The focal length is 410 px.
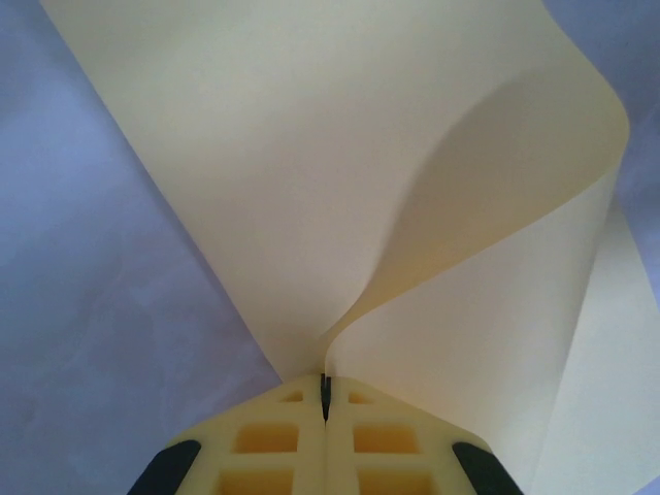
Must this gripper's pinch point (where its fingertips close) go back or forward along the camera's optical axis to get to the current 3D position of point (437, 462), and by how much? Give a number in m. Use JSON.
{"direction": "back", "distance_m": 0.036}

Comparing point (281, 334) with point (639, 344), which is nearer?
point (281, 334)

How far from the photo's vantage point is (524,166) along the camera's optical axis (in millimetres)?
99

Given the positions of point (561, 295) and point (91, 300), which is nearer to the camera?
point (91, 300)

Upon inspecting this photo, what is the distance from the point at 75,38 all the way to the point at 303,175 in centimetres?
5.1

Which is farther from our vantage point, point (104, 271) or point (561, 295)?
point (561, 295)

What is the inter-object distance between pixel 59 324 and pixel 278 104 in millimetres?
64

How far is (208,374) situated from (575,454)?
0.105m

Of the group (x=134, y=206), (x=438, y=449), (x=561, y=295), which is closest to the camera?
(x=438, y=449)

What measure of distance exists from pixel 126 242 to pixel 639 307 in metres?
0.134

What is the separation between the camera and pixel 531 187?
100 millimetres

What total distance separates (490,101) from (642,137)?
4.6 cm

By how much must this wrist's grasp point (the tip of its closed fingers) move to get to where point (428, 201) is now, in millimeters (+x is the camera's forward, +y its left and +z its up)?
(1, -24, 46)

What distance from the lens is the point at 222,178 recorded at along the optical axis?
0.085m

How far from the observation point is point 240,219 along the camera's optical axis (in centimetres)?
8.6

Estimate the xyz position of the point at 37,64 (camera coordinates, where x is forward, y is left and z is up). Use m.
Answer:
(0.076, 0.054, 0.035)

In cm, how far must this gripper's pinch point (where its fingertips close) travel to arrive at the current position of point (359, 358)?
1.2

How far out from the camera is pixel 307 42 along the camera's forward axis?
0.276 ft

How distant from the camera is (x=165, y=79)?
8.0 centimetres

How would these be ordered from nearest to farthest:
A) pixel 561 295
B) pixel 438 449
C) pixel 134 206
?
1. pixel 438 449
2. pixel 134 206
3. pixel 561 295

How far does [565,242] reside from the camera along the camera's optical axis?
104 millimetres

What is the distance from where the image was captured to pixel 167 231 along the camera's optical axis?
84 mm

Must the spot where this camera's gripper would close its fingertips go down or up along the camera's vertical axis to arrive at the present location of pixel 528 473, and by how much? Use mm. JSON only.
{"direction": "down", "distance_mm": 28}

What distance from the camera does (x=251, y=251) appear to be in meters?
0.088

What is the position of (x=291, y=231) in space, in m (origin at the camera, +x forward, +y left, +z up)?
(0.089, 0.007, 0.004)

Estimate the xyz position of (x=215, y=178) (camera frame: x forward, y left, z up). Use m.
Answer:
(0.084, 0.022, 0.015)
